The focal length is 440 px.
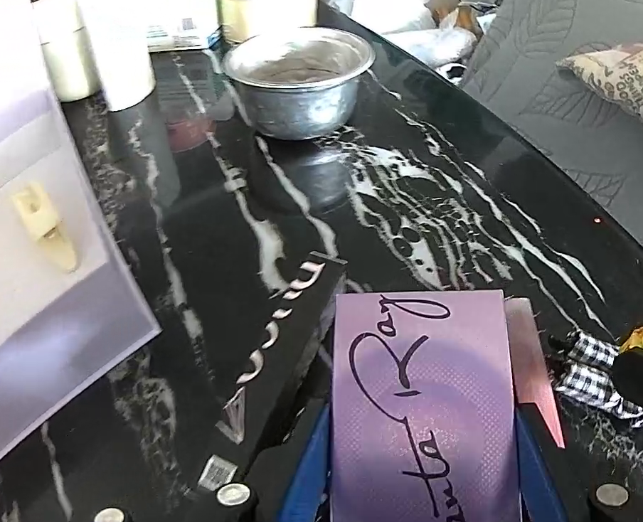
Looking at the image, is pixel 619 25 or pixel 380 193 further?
pixel 619 25

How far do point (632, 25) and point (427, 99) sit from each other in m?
0.255

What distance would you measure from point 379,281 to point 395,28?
1.914m

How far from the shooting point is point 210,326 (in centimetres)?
21.1

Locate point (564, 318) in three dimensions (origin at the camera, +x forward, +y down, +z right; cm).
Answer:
(20.3, 2.9, 12.7)

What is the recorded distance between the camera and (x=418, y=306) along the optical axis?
123 millimetres

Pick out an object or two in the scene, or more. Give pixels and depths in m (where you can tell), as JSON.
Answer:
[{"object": "tape roll", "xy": [267, 4], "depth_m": 0.375}, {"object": "black marble table", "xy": [420, 185], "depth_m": 0.265}, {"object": "cream clip", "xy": [46, 232], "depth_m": 0.211}, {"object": "metal bowl", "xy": [299, 82]}, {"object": "black-and-white checked cloth", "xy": [590, 385], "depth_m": 0.154}]

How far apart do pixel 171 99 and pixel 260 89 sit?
0.139m

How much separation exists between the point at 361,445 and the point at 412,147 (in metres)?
0.227

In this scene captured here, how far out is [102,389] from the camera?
0.192 meters

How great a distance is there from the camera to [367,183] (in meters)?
0.267

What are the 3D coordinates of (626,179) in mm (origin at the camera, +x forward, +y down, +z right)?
(351, -89, 296)

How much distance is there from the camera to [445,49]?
62.62 inches

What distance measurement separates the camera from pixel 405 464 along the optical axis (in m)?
0.102

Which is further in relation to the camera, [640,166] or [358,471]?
[640,166]

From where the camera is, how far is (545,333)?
19.8cm

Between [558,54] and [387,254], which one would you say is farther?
[558,54]

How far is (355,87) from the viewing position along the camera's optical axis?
27.0 cm
